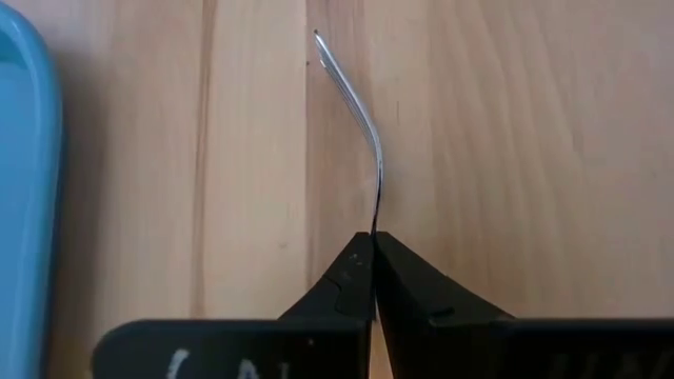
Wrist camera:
- how far apart the fork at <362, 125> and the spot at pixel <424, 222>
[mm] Number only.
= 45
- how far apart the spot at pixel <50, 268> and the spot at pixel <611, 311>
[mm] Number only.
= 214
- how far apart the spot at pixel <284, 165> and the spot at pixel <432, 39>
[mm] Number only.
= 79
- how far apart the spot at pixel <290, 155> and the spot at pixel <125, 45>
[mm] Number only.
= 104
- For the spot at pixel <432, 39> and the spot at pixel <611, 311>, which is farther from the camera?
= spot at pixel <432, 39>
- At what distance from the camera does the fork at <362, 125> appear in mm? Number only.
= 136
- Tell me how far into the scene the spot at pixel <50, 268> sits, measured from the camera. [mm] Number only.
= 140
- Report the depth difference of the spot at pixel <125, 45> with respect to the spot at pixel <284, 165>. [mm] Number only.
= 24
